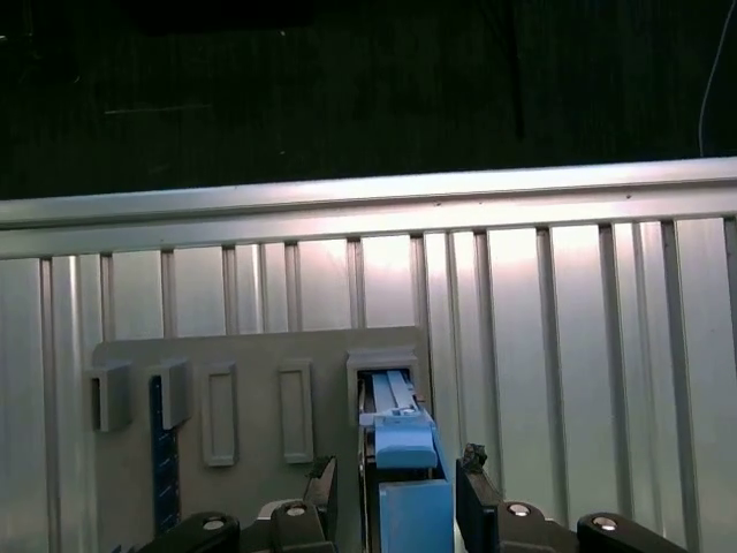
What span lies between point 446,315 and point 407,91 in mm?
941

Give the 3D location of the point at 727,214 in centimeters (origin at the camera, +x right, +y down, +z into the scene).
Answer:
(22.8, -4.3, 28.6)

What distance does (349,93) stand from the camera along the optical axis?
3.591ft

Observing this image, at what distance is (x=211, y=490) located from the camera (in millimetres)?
275

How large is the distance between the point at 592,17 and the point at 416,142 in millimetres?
538

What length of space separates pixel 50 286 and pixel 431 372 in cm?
24.8

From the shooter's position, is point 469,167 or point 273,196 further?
point 469,167

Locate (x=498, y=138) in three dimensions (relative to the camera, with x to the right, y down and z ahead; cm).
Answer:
(31.4, -34.5, 109.0)

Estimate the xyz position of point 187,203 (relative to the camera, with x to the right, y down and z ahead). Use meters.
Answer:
(-0.113, -0.050, 0.286)

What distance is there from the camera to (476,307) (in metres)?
0.285

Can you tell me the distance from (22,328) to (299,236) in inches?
7.29

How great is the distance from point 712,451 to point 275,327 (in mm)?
283

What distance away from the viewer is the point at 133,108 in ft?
3.610

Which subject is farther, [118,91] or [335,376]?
[118,91]

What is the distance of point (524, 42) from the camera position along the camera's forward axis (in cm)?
110.1

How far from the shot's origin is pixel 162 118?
3.604 feet

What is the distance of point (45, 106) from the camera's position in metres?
1.106

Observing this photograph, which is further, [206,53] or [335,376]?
[206,53]

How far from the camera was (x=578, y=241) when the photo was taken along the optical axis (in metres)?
0.286

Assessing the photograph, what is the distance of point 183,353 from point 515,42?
1.126 metres

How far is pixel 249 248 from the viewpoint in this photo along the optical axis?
28.6 centimetres
